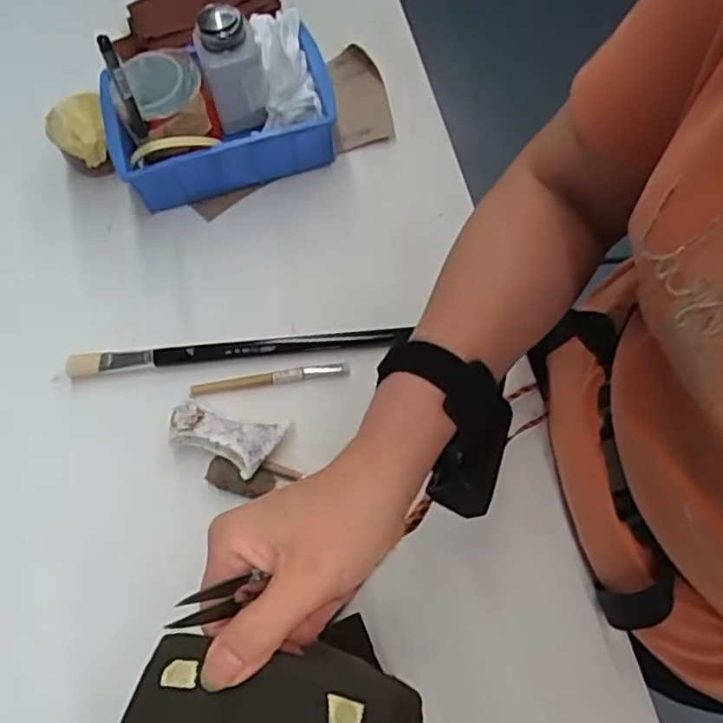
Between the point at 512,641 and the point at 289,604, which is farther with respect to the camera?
the point at 512,641

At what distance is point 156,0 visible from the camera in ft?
2.33

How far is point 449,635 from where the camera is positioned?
0.46m

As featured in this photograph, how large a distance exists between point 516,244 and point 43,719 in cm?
74.9

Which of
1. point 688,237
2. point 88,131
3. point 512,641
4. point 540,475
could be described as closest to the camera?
point 688,237

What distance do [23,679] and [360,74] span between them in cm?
75.7

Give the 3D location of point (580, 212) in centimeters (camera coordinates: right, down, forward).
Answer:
(12.0, -8.2, 36.1)

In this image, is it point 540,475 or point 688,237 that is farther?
point 540,475

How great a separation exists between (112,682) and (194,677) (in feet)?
1.97

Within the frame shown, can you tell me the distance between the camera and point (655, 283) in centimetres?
26.2

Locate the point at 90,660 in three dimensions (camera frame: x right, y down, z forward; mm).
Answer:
(-317, 350, 769)

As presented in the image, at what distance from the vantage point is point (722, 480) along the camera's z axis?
26.4 cm

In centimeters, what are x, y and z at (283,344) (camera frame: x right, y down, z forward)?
(-6.5, -1.4, 54.4)

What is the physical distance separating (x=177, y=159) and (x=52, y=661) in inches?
23.19

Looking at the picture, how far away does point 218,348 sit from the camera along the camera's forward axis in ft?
1.79

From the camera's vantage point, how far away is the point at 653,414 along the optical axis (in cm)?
32.7

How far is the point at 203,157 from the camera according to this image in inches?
21.97

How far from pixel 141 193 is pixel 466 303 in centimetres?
35.6

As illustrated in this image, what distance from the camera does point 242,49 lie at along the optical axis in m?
0.56

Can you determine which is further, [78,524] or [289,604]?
[78,524]

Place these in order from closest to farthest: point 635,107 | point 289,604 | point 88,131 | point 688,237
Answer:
point 688,237 < point 289,604 < point 635,107 < point 88,131

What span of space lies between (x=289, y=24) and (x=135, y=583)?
637mm

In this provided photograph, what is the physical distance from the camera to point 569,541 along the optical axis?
0.47 metres
